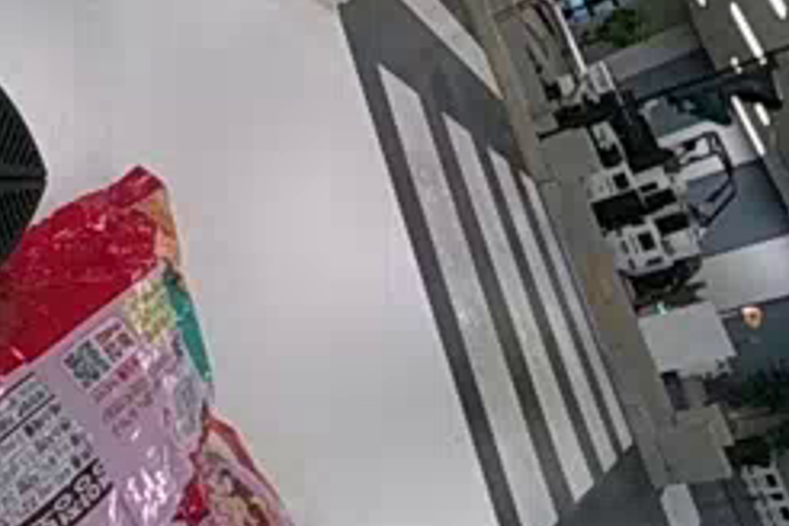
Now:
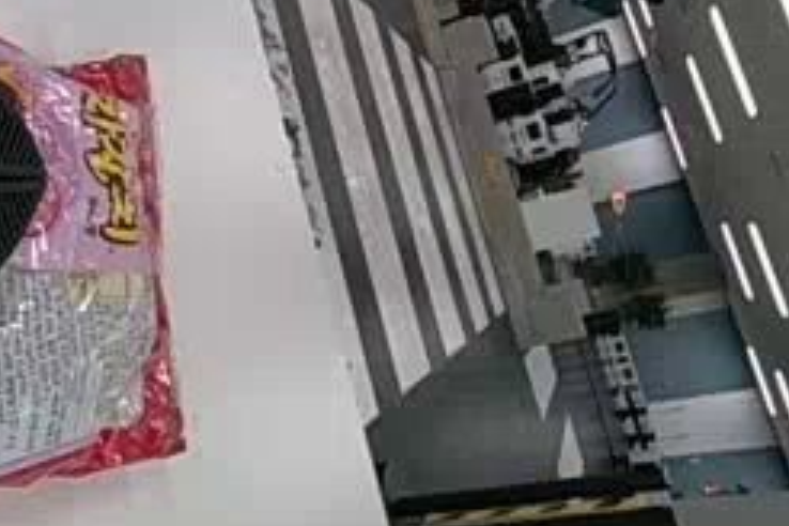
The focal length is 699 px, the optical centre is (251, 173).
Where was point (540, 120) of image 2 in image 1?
[652, 228]
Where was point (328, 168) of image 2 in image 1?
[442, 308]
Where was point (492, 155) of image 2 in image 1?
[603, 270]
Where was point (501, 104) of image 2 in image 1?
[608, 213]
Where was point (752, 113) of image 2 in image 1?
out of view
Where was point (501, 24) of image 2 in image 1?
[602, 130]
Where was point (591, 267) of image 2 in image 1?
[726, 386]
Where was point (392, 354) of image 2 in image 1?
[516, 504]
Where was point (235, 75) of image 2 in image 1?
[414, 353]
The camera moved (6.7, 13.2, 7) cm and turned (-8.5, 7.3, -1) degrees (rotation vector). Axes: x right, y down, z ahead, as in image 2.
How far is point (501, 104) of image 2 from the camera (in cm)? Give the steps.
Same point in image 1: (608, 213)
Lens distortion: small
With the camera's turn undone = (608, 213) rotated by (8.5, -7.3, 1) degrees = (503, 115)
Parallax in y = 115 - 104 = 11 px
Pixels from centre = 115 - 173 = -58 px
Depth = (focal length · move down - pixels from centre · move ahead) / parallax = (699 · 13.2 - (-58) · 7) / 11 = (9226.8 - (-406)) / 11 = 9632.8 / 11 = 875.7 cm
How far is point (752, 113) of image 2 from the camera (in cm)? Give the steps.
Same point in image 1: out of view, so can't triangulate
Depth ≈ 726.6 cm
